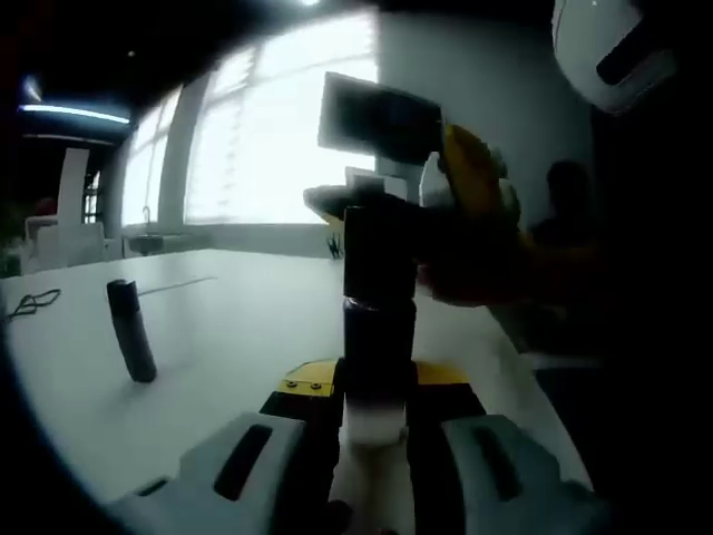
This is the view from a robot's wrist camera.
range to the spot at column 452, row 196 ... 0.19 m
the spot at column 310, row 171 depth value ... 1.36 m
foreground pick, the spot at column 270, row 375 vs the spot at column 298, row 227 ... The spot at column 270, row 375
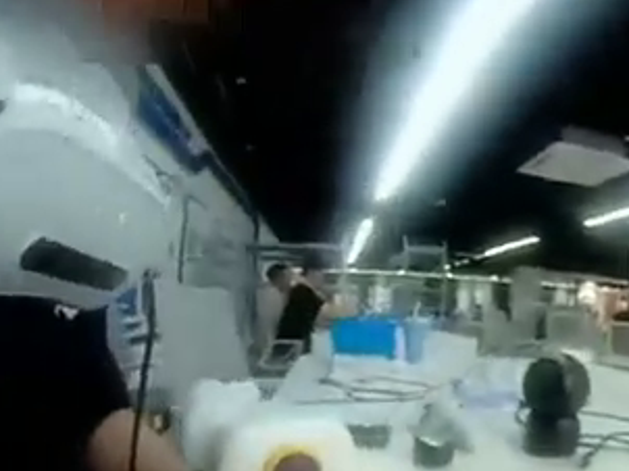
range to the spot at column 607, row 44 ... 2.20 m
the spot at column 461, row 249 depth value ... 5.59 m
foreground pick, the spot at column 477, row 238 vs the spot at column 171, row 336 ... The spot at column 171, row 336
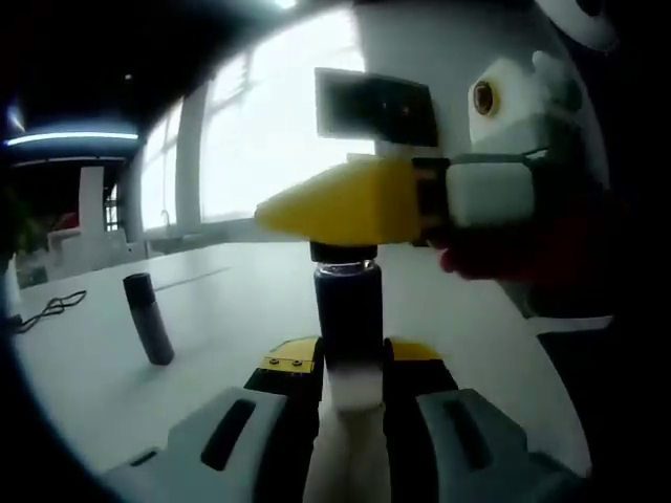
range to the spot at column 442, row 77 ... 0.95 m
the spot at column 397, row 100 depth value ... 0.91 m
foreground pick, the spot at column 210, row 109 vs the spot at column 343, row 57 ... The spot at column 343, row 57
